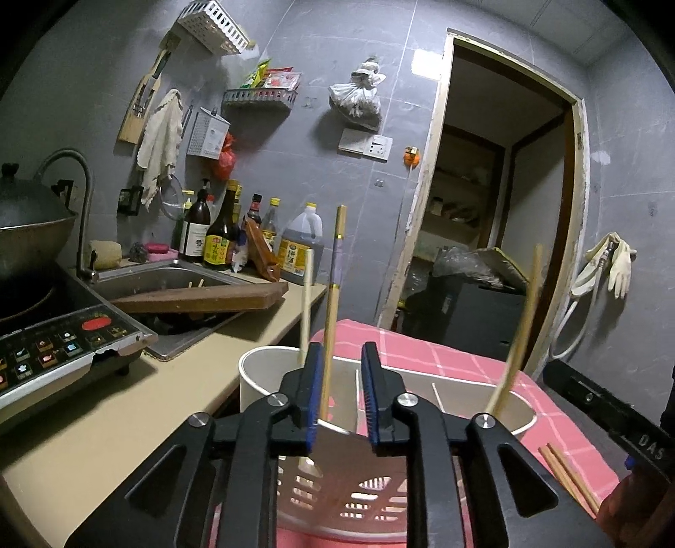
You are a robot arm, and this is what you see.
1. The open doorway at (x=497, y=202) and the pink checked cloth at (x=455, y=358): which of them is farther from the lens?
The open doorway.
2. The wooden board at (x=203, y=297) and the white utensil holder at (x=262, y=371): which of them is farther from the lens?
The wooden board.
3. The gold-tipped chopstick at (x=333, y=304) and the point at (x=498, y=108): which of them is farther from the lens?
The point at (x=498, y=108).
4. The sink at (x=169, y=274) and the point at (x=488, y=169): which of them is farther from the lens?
The point at (x=488, y=169).
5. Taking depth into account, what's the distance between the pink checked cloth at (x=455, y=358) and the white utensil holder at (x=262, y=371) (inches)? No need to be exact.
About 17 inches.
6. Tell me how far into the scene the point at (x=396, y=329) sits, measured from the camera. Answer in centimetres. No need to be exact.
About 184 centimetres.
